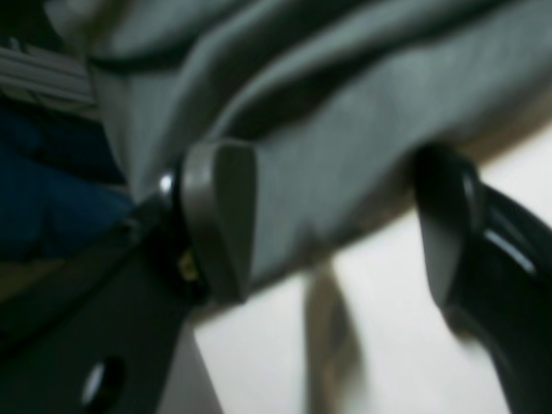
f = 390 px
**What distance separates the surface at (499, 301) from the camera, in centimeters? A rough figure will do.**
approximately 7 cm

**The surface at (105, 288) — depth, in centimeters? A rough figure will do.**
approximately 7 cm

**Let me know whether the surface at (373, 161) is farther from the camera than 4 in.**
yes

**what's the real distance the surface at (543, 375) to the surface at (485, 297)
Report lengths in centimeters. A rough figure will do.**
approximately 2 cm

